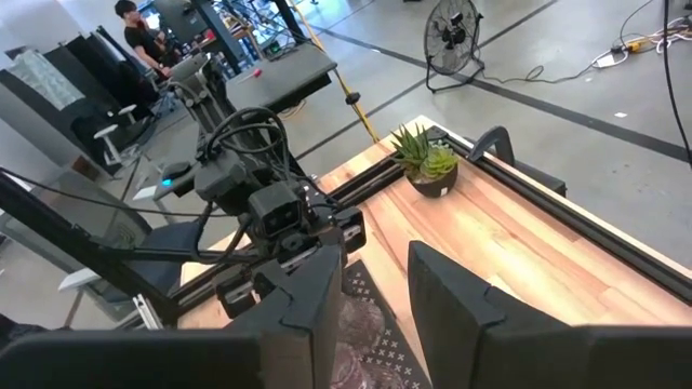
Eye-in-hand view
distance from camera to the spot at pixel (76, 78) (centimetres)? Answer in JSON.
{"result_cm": 427.0}
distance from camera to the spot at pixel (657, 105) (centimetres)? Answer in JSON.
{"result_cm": 172.7}
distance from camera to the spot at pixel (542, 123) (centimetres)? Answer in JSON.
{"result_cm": 199.9}
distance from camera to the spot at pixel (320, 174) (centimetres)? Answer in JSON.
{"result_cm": 264.1}
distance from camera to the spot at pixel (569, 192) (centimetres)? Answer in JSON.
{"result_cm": 158.6}
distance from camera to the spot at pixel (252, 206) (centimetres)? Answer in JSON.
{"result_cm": 37.4}
